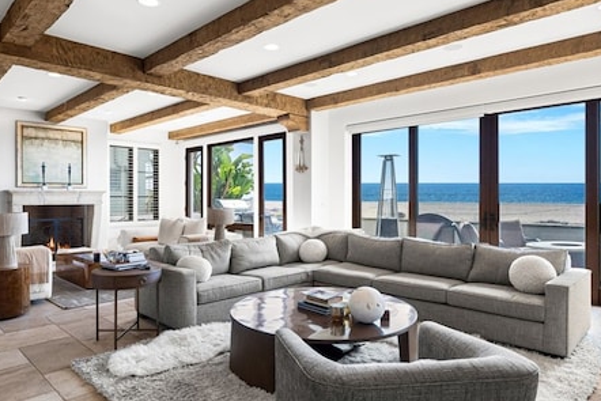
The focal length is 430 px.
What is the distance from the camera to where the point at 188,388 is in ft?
8.82

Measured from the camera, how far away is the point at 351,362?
2984 millimetres

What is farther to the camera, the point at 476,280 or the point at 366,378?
the point at 476,280

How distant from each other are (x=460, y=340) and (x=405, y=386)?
0.60 meters

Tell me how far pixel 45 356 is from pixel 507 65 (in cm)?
488

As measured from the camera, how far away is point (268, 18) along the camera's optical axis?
3.06m

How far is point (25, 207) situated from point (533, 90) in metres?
7.71

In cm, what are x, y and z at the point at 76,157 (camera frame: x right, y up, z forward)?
(-407, 79, 777)

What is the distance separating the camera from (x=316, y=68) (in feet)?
15.0

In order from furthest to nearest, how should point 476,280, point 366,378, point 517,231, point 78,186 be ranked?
point 78,186
point 517,231
point 476,280
point 366,378

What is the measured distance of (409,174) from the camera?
6201 mm

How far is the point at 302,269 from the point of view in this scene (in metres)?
4.79

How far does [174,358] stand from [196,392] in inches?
20.2

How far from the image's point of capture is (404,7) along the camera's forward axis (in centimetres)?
334

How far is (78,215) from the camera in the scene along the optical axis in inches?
311

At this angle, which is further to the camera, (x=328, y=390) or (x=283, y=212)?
(x=283, y=212)

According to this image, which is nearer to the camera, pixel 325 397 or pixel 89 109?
pixel 325 397

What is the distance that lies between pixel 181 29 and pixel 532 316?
3663mm

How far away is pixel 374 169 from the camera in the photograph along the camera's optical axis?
22.1 ft

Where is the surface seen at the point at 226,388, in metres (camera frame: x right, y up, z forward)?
(-0.46, -1.16, 2.70)

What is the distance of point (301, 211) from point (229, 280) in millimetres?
2824

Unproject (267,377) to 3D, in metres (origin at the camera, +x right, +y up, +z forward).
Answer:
(-0.21, -1.08, 2.67)

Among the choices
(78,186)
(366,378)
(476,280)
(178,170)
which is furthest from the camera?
(178,170)
